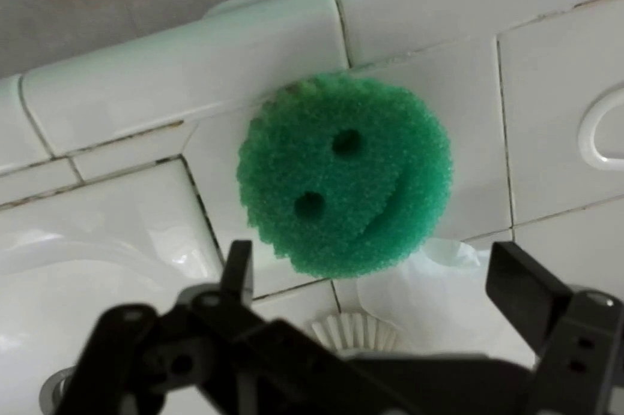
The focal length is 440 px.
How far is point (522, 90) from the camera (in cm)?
22.8
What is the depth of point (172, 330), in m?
0.112
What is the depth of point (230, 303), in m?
0.115
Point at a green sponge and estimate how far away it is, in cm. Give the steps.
Position in the image: (345, 171)
Endpoints: (239, 164), (449, 189)
Span in the image = √((449 - 239)² + (189 - 164)²) = 211 px
True span ≈ 9.6 cm
Distance from the camera = focal length × true span / span in the image = 440 × 9.6 / 211 = 20.0 cm
